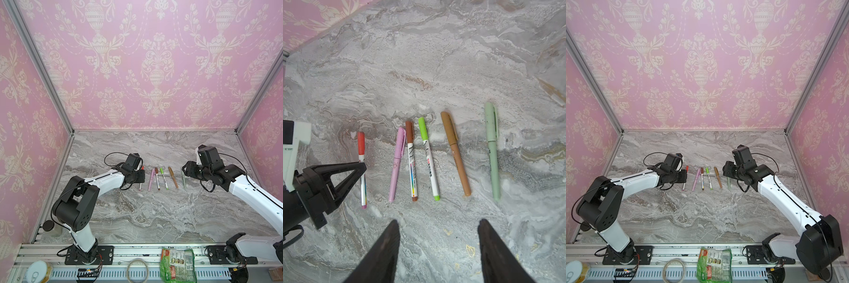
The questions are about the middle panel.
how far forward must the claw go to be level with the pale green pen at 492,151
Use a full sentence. Counting only the direction the gripper points, the pale green pen at 492,151 is ahead of the jaw tips by 14.2 cm.
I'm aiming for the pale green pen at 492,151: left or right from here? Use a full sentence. In the photo, the pale green pen at 492,151 is found to the right of the gripper.
